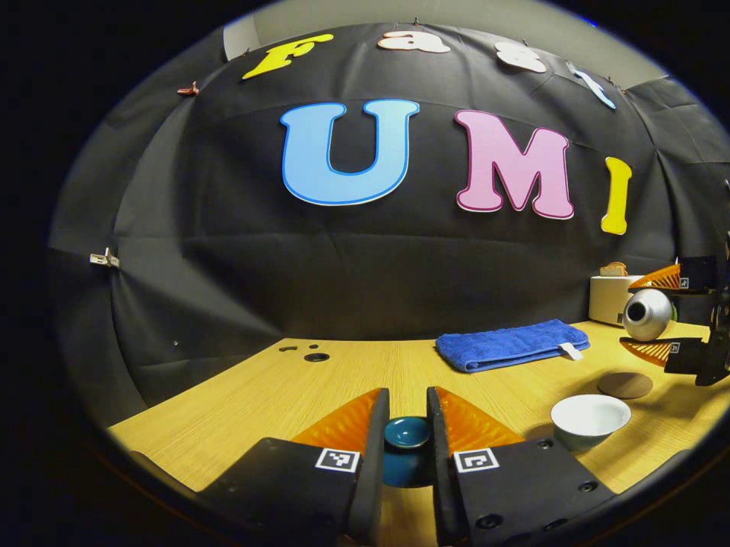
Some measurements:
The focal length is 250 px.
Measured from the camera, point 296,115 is 0.456 m away.
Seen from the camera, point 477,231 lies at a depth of 0.518 m.
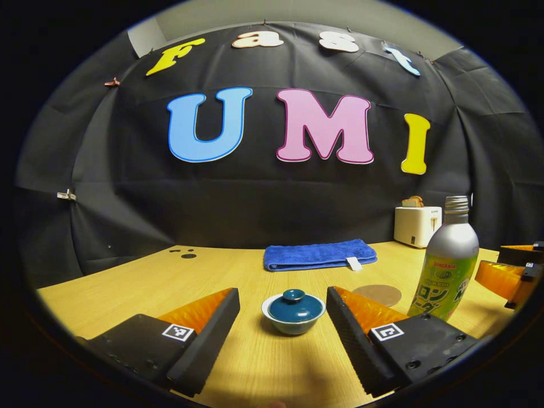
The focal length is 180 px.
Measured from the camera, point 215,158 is 0.581 m away.
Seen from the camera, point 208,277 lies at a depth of 0.395 m.
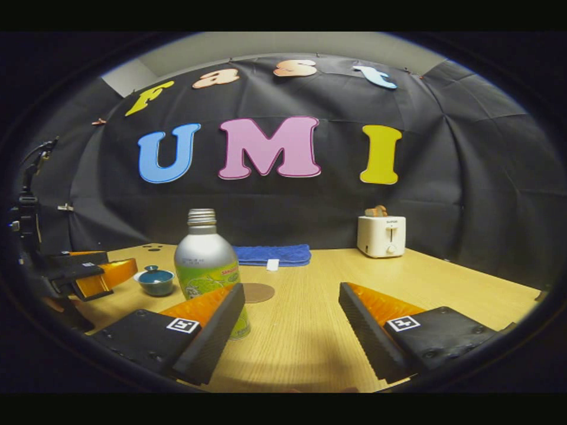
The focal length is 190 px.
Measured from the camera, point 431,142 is 0.566 m away.
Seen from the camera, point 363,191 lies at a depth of 0.648 m.
